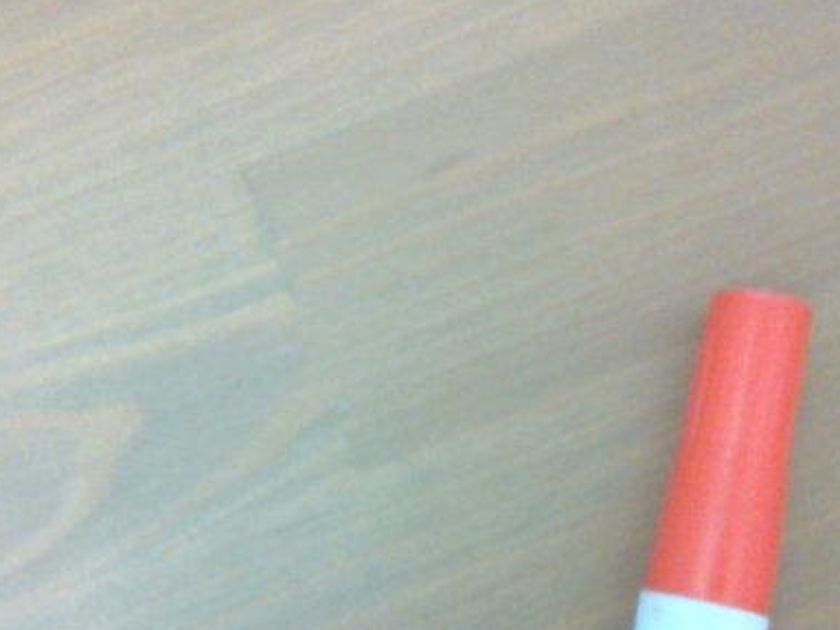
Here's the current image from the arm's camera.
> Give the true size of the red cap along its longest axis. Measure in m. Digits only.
0.041
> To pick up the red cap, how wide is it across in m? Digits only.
0.013
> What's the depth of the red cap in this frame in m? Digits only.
0.167
